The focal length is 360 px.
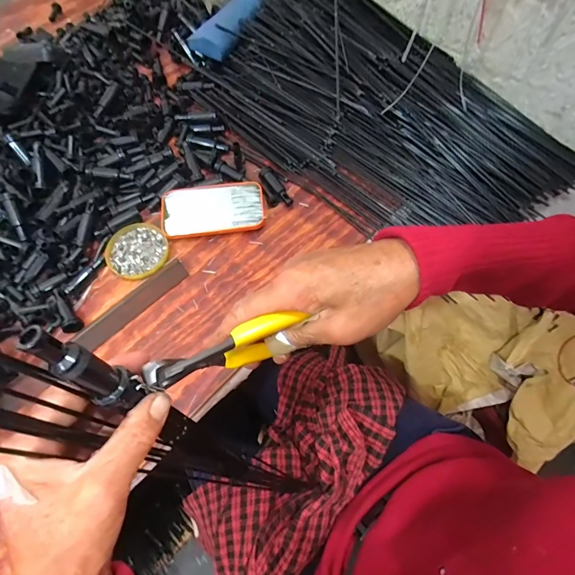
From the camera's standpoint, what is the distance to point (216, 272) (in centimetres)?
49.7

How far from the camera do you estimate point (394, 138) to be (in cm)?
54.9

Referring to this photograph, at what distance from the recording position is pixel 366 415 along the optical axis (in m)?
0.54

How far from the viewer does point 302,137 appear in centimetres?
57.0

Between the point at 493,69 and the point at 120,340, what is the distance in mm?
663

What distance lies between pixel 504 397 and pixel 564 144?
1.479 ft

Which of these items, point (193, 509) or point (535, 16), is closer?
point (535, 16)

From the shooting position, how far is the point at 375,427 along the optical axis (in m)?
0.53

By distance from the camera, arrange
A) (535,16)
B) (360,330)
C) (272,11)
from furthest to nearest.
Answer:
(272,11), (535,16), (360,330)

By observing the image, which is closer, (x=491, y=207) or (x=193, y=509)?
(x=491, y=207)

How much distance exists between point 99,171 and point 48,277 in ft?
0.56

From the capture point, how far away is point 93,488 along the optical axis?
190mm

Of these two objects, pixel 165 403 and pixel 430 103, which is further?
pixel 430 103

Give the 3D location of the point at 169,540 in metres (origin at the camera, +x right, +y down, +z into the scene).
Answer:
(-0.324, 0.691, 0.987)

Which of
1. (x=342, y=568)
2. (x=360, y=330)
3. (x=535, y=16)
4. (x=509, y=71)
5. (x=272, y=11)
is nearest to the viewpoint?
(x=360, y=330)

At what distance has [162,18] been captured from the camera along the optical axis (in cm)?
67.7

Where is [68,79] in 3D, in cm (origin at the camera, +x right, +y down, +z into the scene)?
(-36.5, -34.6, 60.2)

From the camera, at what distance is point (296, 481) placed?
21.13 inches

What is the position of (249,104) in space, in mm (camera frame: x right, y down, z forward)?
(-62, -301, 594)

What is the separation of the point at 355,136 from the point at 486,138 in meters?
0.19

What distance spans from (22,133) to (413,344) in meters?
0.75

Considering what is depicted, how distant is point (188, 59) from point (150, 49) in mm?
105

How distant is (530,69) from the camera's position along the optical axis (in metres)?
0.51
